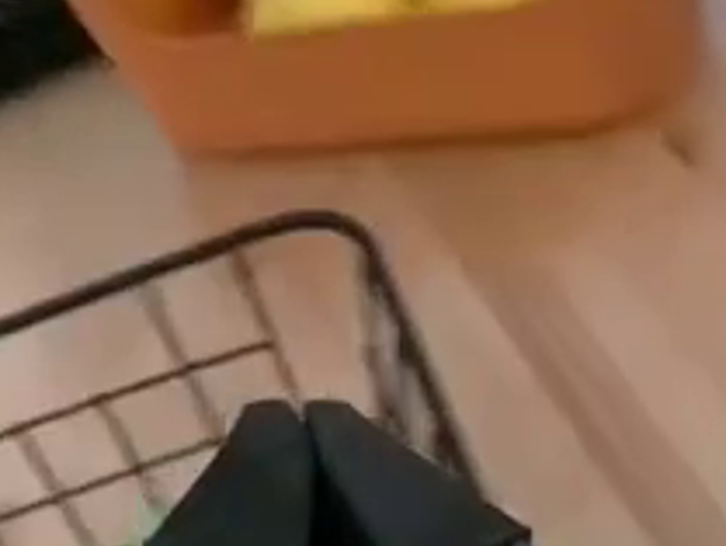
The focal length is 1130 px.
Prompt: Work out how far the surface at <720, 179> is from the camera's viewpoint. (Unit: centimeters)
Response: 45.4 centimetres.

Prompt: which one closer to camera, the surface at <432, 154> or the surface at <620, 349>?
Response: The surface at <620, 349>.

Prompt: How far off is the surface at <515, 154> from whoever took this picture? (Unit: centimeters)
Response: 49.5 centimetres.

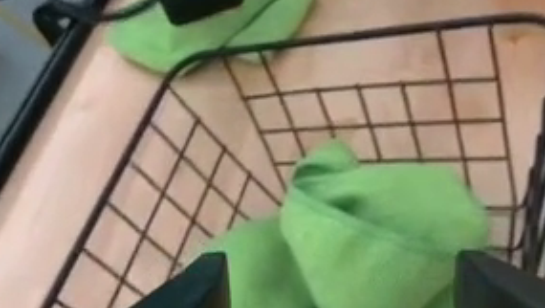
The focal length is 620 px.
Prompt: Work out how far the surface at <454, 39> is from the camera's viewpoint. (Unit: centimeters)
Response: 50.3 centimetres.

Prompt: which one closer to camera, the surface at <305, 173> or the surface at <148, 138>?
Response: The surface at <305, 173>.

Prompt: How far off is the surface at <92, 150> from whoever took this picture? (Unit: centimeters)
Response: 59.7 centimetres.

